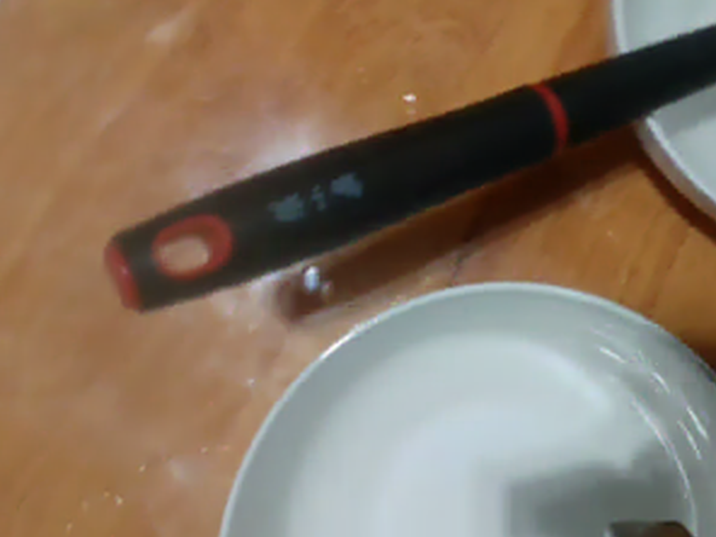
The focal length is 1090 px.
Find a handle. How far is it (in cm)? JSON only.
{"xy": [303, 209], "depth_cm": 27.9}
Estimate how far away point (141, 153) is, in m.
0.423
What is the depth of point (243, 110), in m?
0.424
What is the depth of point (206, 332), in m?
0.423
